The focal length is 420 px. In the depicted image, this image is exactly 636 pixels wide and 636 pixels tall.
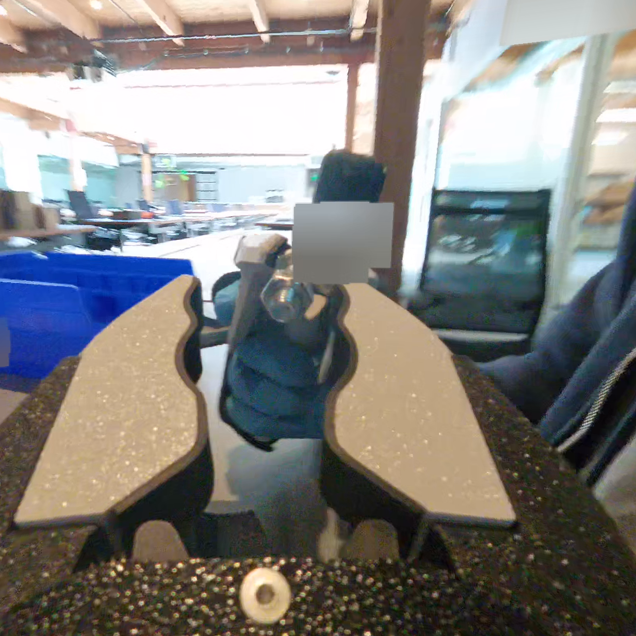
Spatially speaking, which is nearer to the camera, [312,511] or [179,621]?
[179,621]

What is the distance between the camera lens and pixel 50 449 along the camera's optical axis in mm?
66

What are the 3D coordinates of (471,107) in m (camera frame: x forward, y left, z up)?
(4.978, -1.672, 2.405)

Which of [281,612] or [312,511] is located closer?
[281,612]

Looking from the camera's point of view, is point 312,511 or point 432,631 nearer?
point 432,631

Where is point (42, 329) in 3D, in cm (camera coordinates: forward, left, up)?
(36.1, 26.3, -1.1)

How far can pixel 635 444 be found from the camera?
200 millimetres

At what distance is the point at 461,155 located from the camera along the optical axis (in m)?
5.043

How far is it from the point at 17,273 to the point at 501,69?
4.987 metres

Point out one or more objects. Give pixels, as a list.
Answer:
- bolt (284, 297)
- blue plastic bin (16, 302)

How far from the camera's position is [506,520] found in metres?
0.065

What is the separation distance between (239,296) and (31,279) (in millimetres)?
565

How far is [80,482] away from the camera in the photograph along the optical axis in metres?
0.061

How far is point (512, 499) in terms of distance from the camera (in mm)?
68

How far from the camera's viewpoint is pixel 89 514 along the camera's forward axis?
0.058 m

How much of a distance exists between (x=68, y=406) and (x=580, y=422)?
0.853 ft

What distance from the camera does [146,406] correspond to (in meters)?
0.075
